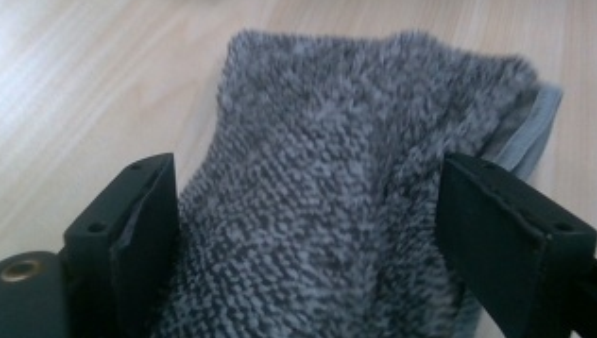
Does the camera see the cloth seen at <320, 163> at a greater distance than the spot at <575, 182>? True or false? false
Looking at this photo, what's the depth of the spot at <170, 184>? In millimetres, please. 91 millimetres
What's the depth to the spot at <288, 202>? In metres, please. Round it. 0.09 metres
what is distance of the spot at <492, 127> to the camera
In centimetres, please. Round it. 12 centimetres
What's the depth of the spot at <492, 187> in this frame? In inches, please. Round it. 3 inches
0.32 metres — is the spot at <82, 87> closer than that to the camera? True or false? true
